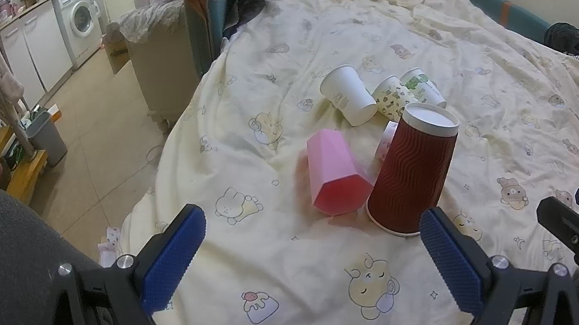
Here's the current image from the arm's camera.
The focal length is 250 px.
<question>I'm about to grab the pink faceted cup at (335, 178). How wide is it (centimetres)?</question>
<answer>5.6 centimetres</answer>
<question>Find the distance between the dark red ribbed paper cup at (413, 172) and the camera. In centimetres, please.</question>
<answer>22.9 centimetres</answer>
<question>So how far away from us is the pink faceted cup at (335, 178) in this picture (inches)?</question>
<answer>10.0 inches</answer>
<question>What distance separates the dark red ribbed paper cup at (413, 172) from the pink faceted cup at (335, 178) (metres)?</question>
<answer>0.078 metres</answer>
